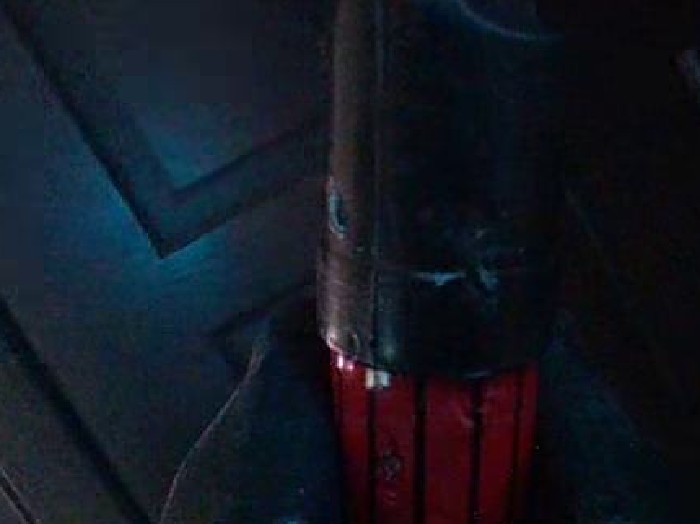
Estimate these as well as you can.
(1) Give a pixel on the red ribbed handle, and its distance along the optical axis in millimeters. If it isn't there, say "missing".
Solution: (430, 521), 63mm
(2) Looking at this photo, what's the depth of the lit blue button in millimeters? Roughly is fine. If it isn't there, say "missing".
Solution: missing
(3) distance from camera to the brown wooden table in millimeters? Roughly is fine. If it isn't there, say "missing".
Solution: missing
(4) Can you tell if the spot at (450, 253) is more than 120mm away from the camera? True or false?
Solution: false
